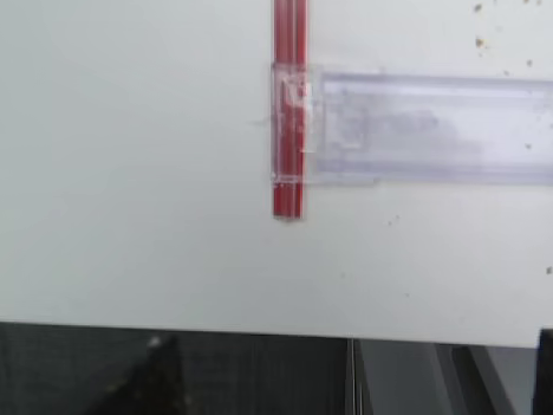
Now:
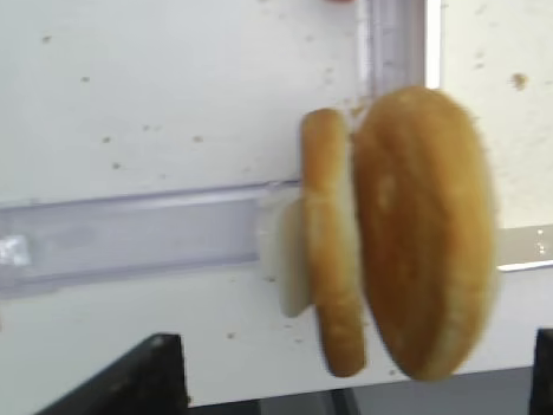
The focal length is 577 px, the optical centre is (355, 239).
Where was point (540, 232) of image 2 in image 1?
out of view
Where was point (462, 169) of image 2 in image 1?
out of view
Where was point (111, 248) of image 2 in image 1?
[449, 142]
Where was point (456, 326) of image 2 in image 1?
out of view
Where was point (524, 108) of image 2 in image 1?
out of view
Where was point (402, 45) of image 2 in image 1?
out of view
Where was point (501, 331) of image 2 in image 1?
out of view
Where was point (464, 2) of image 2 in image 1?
out of view
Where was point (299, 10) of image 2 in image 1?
out of view
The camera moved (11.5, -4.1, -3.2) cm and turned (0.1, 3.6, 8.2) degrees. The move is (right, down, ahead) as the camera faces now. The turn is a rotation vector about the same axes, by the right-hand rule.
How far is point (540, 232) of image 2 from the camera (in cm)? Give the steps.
Match in image 1: out of view, so can't triangulate
Depth ≈ 25.0 cm
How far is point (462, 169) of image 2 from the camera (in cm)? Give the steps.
Match in image 1: out of view, so can't triangulate
Depth ≈ 14.9 cm
